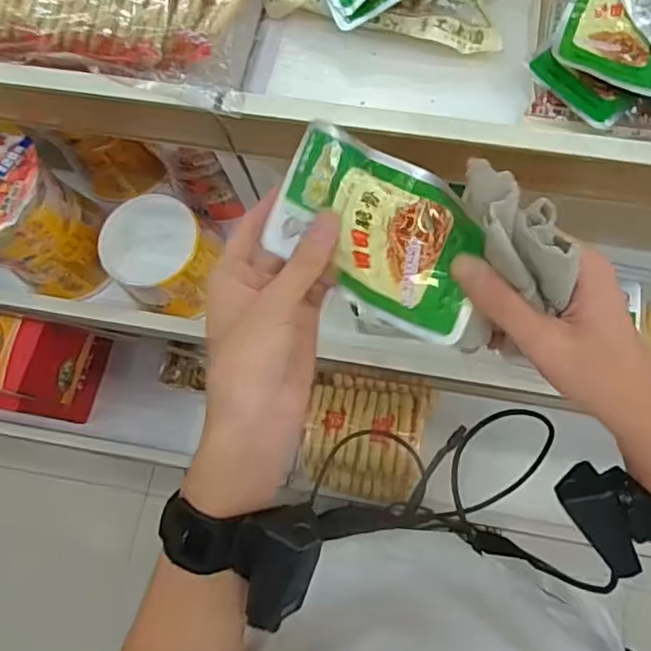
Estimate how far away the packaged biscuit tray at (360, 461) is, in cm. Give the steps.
Edges: (371, 375), (350, 500)
True span: about 20.3 cm
Apparent span = sqrt((371 - 350)^2 + (500 - 375)^2) = 127 px
Focal length: about 600 px
Distance = focal length * true span / apparent span = 600 * 20.3 / 127 = 95.9 cm
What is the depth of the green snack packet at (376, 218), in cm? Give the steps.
Edges: (268, 218), (472, 316)
True span: about 13.4 cm
Apparent span = sqrt((472 - 268)^2 + (316 - 218)^2) = 226 px
Distance = focal length * true span / apparent span = 600 * 13.4 / 226 = 35.6 cm
